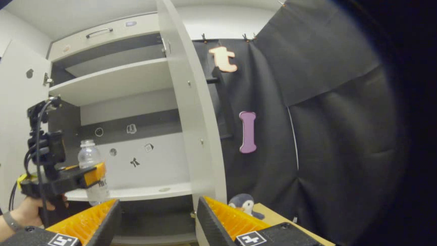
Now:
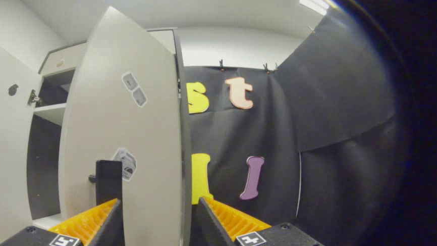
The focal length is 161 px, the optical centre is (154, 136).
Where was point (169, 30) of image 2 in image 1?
[153, 13]
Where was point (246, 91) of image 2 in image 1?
[229, 57]
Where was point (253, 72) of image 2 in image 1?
[233, 42]
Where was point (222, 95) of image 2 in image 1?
[208, 62]
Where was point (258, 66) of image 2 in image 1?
[237, 37]
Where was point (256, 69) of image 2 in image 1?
[236, 39]
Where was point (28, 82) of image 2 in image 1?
[40, 66]
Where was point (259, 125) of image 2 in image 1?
[246, 85]
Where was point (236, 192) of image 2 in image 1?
[235, 145]
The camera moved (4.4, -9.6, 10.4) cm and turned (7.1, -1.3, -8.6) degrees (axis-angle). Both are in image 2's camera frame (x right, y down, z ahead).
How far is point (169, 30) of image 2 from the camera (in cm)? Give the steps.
In image 1: (153, 13)
Lens distortion: too large to triangulate
Estimated depth ≈ 43.5 cm
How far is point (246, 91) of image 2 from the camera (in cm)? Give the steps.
In image 1: (229, 57)
Lens distortion: too large to triangulate
Estimated depth ≈ 87.5 cm
